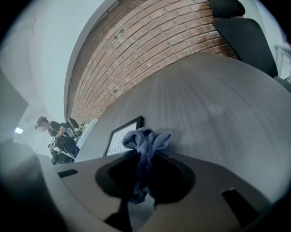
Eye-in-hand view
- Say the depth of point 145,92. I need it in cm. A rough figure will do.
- About 38 cm
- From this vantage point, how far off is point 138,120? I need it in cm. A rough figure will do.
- About 21 cm
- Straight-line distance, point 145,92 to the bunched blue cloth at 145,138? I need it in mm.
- About 320 mm
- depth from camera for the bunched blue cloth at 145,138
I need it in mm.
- About 104 mm
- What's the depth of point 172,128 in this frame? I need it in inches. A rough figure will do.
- About 6 in
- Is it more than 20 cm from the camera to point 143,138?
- No
